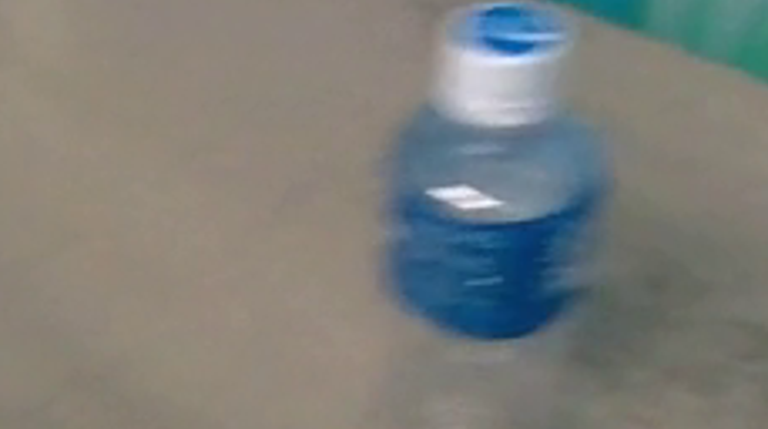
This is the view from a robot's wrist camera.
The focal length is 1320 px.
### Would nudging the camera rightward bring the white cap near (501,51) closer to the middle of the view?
yes

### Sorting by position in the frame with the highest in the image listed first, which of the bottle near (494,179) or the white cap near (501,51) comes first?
the white cap

